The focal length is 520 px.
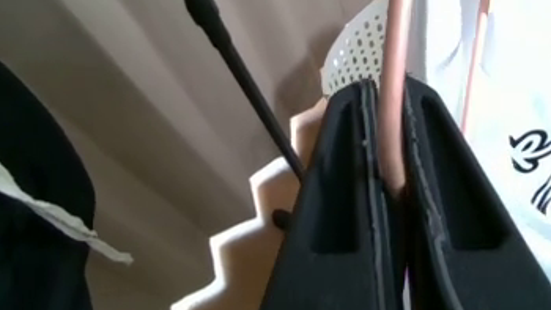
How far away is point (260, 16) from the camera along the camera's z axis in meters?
1.099

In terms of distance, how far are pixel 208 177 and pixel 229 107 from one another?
159mm

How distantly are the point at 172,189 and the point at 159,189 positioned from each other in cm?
3.1

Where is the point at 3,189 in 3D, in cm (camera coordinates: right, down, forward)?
(-20.4, 2.5, 42.2)

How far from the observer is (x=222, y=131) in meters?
1.136

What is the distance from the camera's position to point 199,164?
1.118 m

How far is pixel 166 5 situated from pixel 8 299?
58.0 cm

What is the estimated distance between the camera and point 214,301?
4.270 ft

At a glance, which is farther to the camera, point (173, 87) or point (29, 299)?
point (173, 87)

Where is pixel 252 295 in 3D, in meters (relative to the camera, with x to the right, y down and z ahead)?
(-0.049, 0.332, 1.265)

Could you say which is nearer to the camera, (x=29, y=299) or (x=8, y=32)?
(x=29, y=299)

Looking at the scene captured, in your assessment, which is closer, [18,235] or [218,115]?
[18,235]

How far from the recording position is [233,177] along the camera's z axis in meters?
1.225

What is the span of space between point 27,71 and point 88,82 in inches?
3.84

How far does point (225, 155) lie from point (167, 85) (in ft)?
0.840

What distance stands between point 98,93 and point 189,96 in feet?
0.651

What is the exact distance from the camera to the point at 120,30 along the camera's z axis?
85.1 cm

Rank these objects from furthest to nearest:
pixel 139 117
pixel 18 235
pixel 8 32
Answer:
pixel 139 117 > pixel 8 32 > pixel 18 235

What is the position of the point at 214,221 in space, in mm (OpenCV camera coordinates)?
(-135, 150, 1232)

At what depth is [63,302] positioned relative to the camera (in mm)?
493

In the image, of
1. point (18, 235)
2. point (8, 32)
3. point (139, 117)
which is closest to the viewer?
point (18, 235)

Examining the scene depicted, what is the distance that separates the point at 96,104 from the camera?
0.875m

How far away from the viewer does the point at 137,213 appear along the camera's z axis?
103.6 centimetres
